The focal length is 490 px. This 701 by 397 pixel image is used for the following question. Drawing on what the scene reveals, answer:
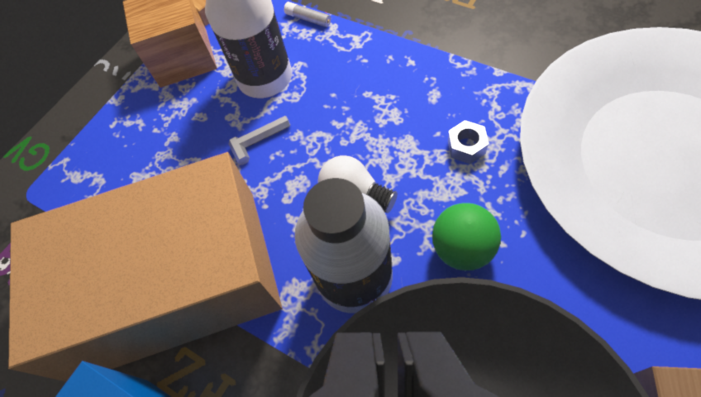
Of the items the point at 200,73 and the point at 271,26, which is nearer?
the point at 271,26

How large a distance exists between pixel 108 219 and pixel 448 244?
0.21 meters

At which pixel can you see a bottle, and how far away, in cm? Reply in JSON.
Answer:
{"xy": [345, 245], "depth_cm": 24.6}

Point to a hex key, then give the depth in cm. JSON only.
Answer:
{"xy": [255, 138], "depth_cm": 38.5}

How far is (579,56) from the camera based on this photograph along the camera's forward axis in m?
0.37

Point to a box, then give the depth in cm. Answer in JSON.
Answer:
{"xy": [137, 270], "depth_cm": 28.5}

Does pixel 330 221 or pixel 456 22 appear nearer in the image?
pixel 330 221

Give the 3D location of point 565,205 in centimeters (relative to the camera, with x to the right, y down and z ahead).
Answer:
(14.0, 0.5, 32.1)

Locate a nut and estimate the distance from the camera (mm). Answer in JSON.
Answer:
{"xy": [467, 133], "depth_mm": 367}

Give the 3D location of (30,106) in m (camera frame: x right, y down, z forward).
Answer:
(-0.926, -0.267, 1.432)

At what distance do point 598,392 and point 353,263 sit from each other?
146 millimetres

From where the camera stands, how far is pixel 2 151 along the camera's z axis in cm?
136.4

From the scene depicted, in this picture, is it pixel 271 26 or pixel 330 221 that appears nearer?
pixel 330 221

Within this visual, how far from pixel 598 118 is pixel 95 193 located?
15.18 inches

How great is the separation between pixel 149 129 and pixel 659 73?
15.83 inches

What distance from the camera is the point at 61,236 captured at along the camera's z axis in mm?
301

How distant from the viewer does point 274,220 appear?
0.36 m

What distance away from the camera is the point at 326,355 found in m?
0.27

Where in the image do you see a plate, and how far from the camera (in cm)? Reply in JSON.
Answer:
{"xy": [624, 151], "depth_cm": 35.0}

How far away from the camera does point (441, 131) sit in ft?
1.24

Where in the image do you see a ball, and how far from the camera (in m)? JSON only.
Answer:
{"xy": [466, 236], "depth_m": 0.293}

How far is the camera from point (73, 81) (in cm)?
146.1

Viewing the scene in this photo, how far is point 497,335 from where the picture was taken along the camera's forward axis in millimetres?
287
